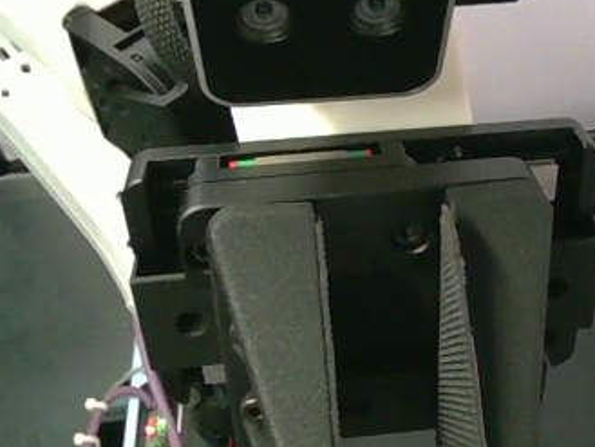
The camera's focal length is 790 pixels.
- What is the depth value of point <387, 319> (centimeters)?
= 16.1
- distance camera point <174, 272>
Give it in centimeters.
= 16.4
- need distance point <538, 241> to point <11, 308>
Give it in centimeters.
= 60.3
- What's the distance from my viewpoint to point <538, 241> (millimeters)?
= 138
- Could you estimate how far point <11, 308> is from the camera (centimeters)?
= 67.0
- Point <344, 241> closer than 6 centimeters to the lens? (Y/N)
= N
